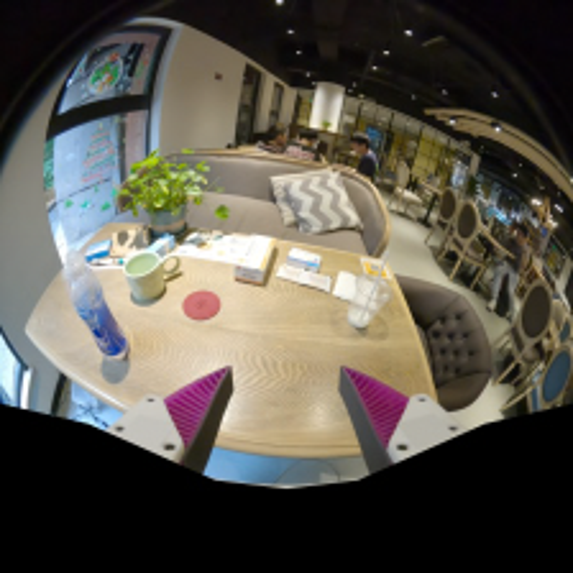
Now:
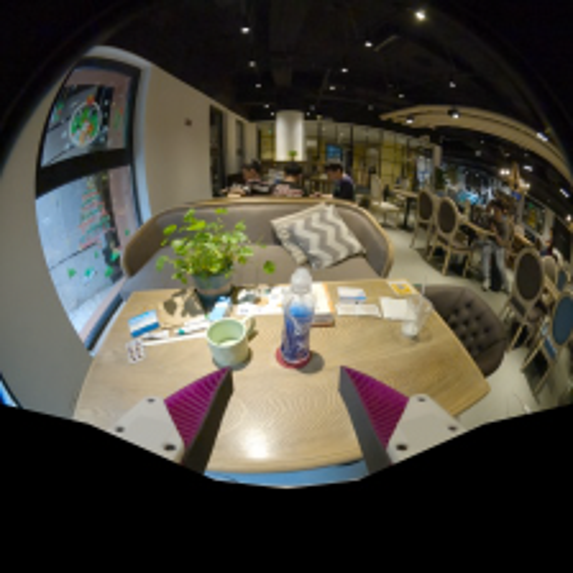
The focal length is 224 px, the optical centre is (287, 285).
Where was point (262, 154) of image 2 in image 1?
[297, 120]
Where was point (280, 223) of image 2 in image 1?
[278, 181]
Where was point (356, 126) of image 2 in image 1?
[398, 113]
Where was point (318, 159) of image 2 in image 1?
[353, 135]
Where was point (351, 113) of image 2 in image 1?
[395, 99]
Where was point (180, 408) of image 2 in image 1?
on the gripper
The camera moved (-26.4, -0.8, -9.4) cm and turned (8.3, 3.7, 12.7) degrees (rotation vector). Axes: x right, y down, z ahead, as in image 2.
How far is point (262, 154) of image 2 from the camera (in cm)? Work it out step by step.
In image 1: (297, 120)
Lens distortion: too large to triangulate
Depth by eye ≈ 540.0 cm
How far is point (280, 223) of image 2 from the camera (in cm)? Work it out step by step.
In image 1: (278, 181)
Lens distortion: too large to triangulate
Depth by eye ≈ 161.0 cm
